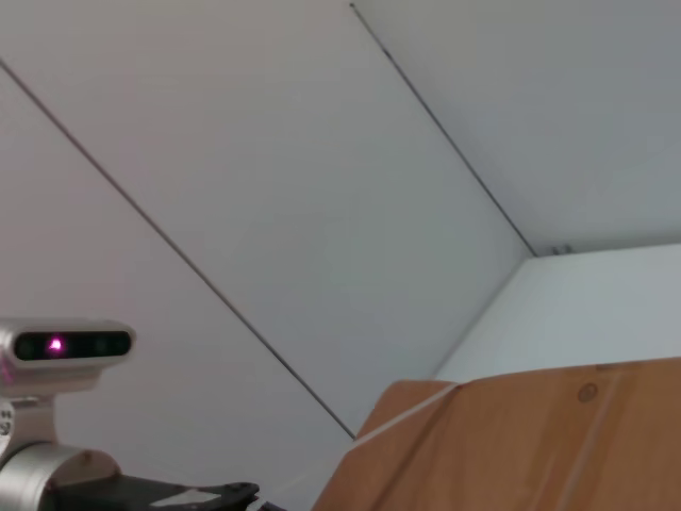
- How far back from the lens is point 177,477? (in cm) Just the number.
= 74.6
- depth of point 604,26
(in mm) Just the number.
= 646
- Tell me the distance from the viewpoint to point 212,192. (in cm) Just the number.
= 78.1
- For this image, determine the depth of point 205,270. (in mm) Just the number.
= 773
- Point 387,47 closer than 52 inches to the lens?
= yes
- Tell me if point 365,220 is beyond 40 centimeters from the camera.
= yes
